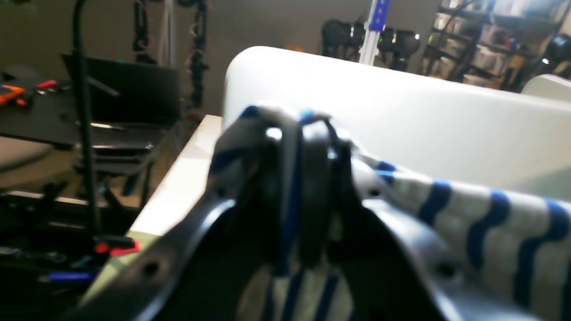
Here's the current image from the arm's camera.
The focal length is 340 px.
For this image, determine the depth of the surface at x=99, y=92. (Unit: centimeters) 104 centimeters
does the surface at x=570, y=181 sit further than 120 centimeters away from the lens no
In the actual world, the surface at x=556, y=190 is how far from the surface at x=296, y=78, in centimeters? 57 centimeters
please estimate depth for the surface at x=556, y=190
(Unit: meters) 0.65 meters
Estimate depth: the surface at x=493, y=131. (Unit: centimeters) 61 centimeters
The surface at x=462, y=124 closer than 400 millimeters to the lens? no
